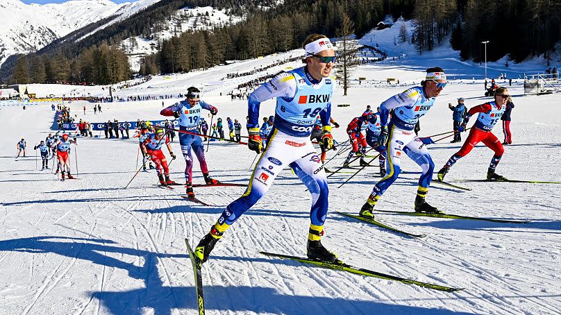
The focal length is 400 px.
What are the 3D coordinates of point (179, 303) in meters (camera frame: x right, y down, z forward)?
(-0.98, 1.42, 3.89)

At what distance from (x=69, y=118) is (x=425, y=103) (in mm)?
42692

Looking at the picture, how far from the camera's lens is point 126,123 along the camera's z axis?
111 feet

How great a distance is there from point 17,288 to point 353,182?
7965 mm

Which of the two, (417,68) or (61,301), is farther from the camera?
(417,68)

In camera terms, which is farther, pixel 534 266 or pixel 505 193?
pixel 505 193

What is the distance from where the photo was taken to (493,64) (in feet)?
219

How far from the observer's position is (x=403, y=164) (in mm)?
13352

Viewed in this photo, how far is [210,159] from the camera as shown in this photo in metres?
18.6

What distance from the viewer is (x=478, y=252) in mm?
4812

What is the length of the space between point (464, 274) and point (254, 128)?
9.02 feet

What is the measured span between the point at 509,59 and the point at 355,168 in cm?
6701

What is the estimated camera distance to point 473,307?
348cm

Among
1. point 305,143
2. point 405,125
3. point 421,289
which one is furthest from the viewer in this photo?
point 405,125

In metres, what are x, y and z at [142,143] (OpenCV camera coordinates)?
(-5.18, -0.53, 15.00)

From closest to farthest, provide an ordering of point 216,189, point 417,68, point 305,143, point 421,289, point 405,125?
point 421,289 → point 305,143 → point 405,125 → point 216,189 → point 417,68

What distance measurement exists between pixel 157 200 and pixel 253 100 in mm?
5749

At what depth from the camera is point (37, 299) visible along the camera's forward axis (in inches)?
163

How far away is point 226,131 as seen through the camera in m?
32.0

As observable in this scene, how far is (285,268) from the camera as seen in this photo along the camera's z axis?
4.61 m

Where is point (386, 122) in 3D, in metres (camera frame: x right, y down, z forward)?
(1.82, -0.60, 6.85)

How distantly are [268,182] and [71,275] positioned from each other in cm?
262

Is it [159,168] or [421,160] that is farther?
[159,168]
